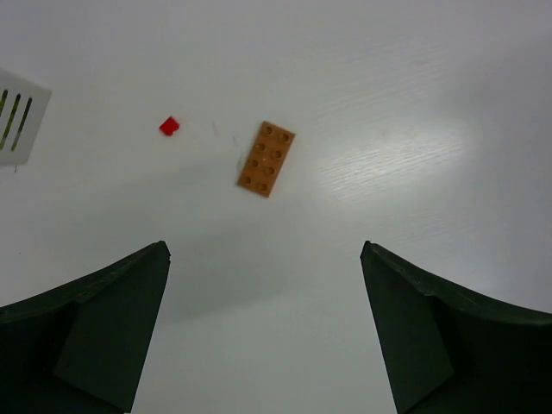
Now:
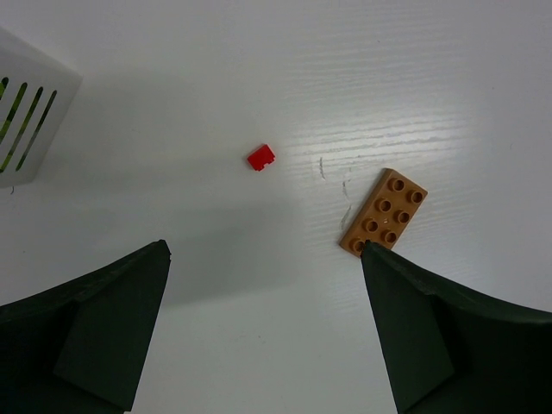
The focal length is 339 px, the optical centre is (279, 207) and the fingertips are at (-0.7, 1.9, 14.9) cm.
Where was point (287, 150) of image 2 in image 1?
[187, 119]
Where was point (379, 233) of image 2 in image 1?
[261, 169]
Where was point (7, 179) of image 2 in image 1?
[5, 156]
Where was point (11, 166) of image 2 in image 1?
[7, 146]
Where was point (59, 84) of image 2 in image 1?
[33, 94]
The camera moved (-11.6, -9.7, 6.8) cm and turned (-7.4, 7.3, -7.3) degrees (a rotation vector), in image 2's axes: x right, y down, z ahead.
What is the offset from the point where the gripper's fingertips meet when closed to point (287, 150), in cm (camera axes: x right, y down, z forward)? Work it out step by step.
Match in image 1: (187, 119)
Lens distortion: small
With the camera's turn undone = (187, 119) rotated by (7.4, -7.3, 7.3) degrees = (149, 50)
Shift in x = 149 - 287 = -138 px
Pixels from centre = 149 - 279 = -130 px
Depth = (focal length * move right - pixels from centre * move ahead) / shift = (339 * (-11.6) - (-130) * 6.8) / (-138) = (-3932.4 - (-884)) / (-138) = -3048.4 / (-138) = 22.1 cm
Right of the camera = (x - centre x) * depth / focal length = (287 - 279) * 22.1 / 339 = 0.5 cm
Down from the camera = (y - centre y) * depth / focal length = (150 - 207) * 22.1 / 339 = -3.7 cm
Offset = (right, down, depth) - fingertips = (0.5, -3.7, 22.1) - (-0.7, 1.9, 14.9) = (1.2, -5.6, 7.2) cm
If I closed now, would that point be between the fingertips? no
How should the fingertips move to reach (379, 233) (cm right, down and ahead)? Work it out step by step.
Match in image 1: (261, 169)
Lens distortion: small
With the camera's turn undone = (261, 169) rotated by (7.4, -7.3, 7.3) degrees = (224, 118)
Shift in x = 224 - 379 = -155 px
Pixels from centre = 224 - 279 = -55 px
Depth = (focal length * move right - pixels from centre * move ahead) / shift = (339 * (-11.6) - (-55) * 6.8) / (-155) = (-3932.4 - (-374)) / (-155) = -3558.4 / (-155) = 23.0 cm
Right of the camera = (x - centre x) * depth / focal length = (379 - 279) * 23.0 / 339 = 6.8 cm
Down from the camera = (y - centre y) * depth / focal length = (233 - 207) * 23.0 / 339 = 1.8 cm
Offset = (right, down, depth) - fingertips = (6.8, 1.8, 23.0) - (-0.7, 1.9, 14.9) = (7.5, -0.1, 8.1) cm
If I closed now, would that point be between the fingertips? no
